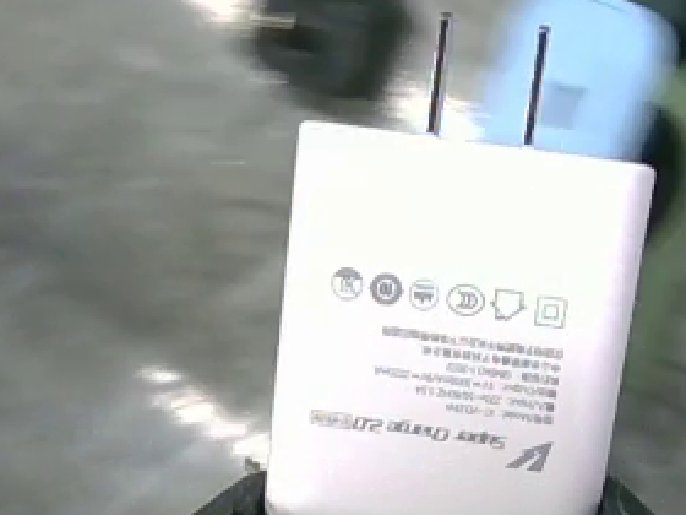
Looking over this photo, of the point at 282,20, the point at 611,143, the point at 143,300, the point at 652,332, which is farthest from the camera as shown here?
the point at 143,300

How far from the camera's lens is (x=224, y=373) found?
0.877ft

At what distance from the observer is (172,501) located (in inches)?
10.53

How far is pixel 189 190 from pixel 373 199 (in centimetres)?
16.2

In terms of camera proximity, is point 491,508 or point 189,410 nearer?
point 491,508

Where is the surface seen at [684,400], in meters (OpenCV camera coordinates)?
(0.085, 0.035, 0.230)

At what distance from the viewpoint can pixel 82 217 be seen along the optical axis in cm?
28.6

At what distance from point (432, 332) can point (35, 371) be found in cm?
19.2

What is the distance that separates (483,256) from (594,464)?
3.1 centimetres

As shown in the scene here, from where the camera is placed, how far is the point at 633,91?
0.17 m

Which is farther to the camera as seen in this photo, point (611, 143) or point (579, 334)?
point (611, 143)

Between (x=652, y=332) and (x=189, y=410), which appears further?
(x=189, y=410)

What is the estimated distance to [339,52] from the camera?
248 mm

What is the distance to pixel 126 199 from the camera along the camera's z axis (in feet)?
0.93

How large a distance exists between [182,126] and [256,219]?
3.4cm

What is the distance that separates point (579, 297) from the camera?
117 mm

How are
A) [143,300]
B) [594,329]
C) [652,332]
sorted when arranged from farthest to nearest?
[143,300] → [652,332] → [594,329]

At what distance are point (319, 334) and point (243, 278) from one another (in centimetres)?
14.6

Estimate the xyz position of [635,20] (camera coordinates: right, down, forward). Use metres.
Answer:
(0.052, -0.042, 0.172)

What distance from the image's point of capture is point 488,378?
0.394 feet

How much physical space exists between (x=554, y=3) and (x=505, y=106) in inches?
0.79

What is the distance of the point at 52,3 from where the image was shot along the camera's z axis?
11.65 inches

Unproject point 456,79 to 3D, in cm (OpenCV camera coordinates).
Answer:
(3.0, -4.6, 25.8)
